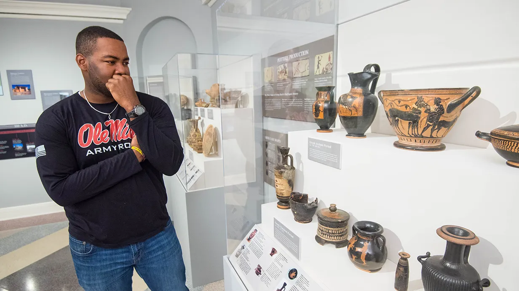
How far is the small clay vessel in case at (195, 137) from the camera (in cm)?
255.3
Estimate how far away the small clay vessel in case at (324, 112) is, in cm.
128.0
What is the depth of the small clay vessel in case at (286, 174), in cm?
142.2
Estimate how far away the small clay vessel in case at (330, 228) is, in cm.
107.0
